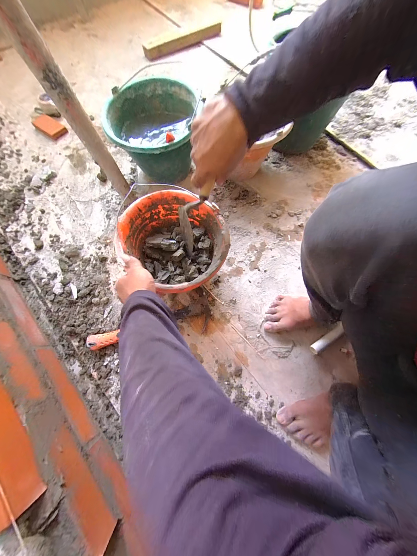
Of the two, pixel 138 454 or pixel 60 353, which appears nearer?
pixel 138 454

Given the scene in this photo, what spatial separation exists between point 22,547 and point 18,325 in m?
0.369

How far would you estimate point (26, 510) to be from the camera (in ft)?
0.789

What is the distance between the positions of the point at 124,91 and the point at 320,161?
692 mm

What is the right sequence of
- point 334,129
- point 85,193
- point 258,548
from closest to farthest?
1. point 258,548
2. point 85,193
3. point 334,129

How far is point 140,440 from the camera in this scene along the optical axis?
0.423ft

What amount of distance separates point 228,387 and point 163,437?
1.210 feet

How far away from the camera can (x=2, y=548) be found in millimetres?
225

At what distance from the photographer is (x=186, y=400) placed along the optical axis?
154mm

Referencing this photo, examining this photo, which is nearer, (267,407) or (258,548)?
(258,548)

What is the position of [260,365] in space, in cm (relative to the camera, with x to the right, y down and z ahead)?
(13.7, 22.9, 46.8)

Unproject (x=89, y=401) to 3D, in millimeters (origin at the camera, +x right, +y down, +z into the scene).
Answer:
(-292, 304, 441)

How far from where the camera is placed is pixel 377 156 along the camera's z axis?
2.251 feet

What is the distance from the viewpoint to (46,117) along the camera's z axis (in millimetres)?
686

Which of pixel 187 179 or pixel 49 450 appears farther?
pixel 187 179

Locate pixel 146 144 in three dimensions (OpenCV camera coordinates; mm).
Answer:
(-192, -414, 556)

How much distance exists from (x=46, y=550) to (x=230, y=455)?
1.232 ft

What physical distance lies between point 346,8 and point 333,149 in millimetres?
660

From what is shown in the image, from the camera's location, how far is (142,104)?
1.779 ft

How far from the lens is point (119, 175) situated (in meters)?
0.496

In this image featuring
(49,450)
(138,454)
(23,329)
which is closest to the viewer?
(138,454)

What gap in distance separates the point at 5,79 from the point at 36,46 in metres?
1.012

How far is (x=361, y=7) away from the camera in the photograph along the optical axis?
189 mm
